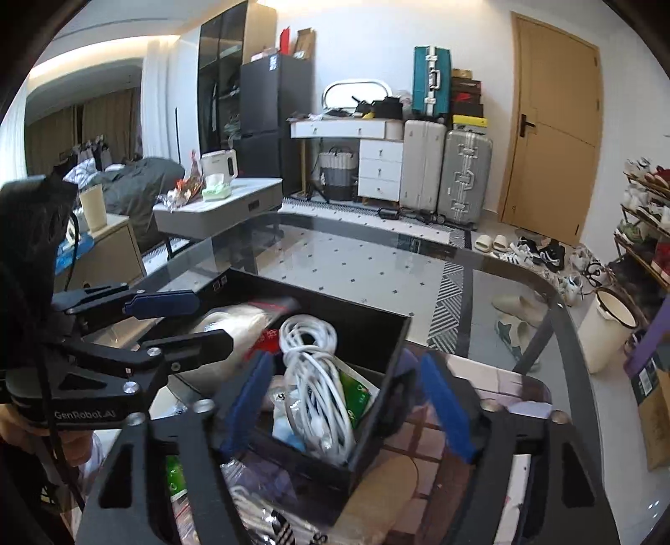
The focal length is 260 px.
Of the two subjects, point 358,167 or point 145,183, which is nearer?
point 145,183

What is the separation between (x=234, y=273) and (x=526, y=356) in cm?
33.1

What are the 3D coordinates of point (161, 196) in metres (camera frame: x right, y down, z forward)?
(-1.080, -0.540, 1.123)

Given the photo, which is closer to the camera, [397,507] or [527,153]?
[397,507]

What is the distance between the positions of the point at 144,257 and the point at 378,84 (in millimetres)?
2324

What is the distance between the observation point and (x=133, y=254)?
57.5 centimetres

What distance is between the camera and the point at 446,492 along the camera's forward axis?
0.13 m

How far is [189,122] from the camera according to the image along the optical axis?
7.199ft

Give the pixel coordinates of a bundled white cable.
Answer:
[318, 377]

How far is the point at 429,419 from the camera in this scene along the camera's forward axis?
18.6cm

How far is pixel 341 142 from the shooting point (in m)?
2.03

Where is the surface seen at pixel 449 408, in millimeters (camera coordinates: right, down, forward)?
(35, 40, 77)

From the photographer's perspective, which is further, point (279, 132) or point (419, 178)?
point (279, 132)

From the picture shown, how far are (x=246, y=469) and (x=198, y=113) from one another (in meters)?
3.39

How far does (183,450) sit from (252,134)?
2640 millimetres

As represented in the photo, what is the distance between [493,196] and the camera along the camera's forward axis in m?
1.94

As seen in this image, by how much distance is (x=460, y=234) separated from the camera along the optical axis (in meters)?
1.68

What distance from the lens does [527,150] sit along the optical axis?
1.56m
